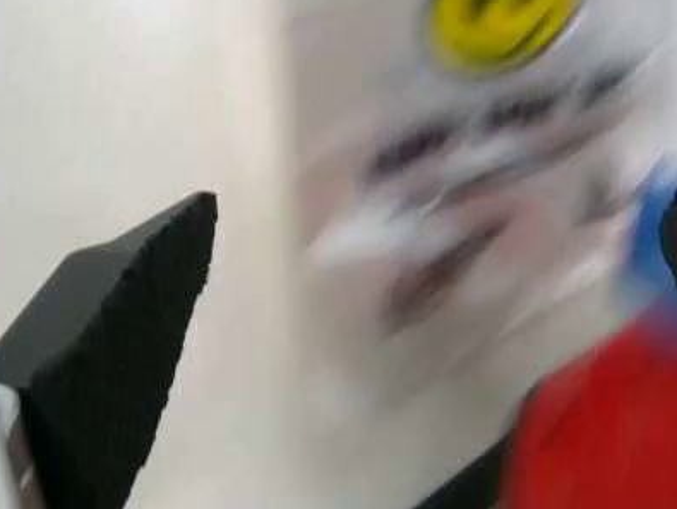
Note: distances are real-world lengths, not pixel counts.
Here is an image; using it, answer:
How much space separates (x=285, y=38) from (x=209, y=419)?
176mm

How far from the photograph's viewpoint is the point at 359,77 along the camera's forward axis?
1.060 ft

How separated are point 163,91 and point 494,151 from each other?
22.2 centimetres

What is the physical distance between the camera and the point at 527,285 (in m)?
0.427

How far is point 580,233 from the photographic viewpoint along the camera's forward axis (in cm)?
44.4

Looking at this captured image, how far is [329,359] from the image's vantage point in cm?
35.0

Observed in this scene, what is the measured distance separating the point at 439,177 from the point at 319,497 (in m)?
0.203

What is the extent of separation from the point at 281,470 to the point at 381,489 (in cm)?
10.9

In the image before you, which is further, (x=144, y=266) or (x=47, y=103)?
(x=47, y=103)

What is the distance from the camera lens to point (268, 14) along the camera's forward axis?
281mm

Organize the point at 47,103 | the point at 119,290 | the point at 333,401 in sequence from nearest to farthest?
the point at 119,290 → the point at 47,103 → the point at 333,401

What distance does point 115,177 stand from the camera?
0.283 metres

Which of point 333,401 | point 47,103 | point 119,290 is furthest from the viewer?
point 333,401

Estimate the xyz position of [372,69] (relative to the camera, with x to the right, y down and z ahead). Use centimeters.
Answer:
(2.1, -8.2, 32.6)

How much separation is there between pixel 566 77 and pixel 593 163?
0.069 meters

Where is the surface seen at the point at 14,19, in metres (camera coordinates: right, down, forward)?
(-0.136, -0.075, 0.243)

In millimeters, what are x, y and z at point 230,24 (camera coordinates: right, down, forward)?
(-52, -85, 275)

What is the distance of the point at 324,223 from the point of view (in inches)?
13.04

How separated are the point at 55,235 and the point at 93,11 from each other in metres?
0.081

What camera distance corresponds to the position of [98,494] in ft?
0.284

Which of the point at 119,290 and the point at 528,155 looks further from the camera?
the point at 528,155

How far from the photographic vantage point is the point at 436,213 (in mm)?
373
